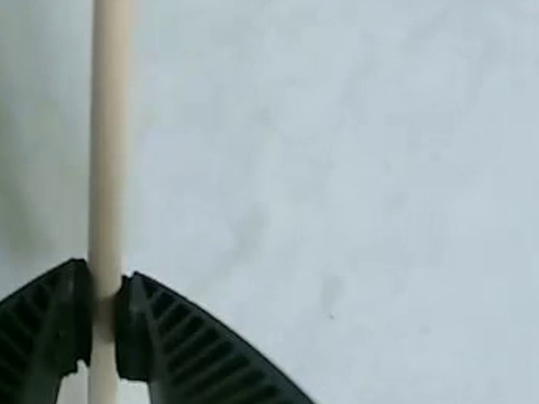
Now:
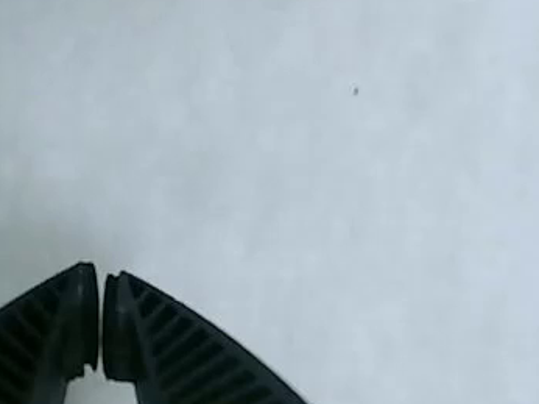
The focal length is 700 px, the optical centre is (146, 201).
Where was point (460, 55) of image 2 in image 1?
out of view
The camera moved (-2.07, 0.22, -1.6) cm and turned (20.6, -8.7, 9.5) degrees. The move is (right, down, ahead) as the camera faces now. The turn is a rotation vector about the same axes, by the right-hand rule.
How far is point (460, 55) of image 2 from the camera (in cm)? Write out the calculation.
Match in image 1: out of view, so can't triangulate
Estimated depth ≈ 15.6 cm
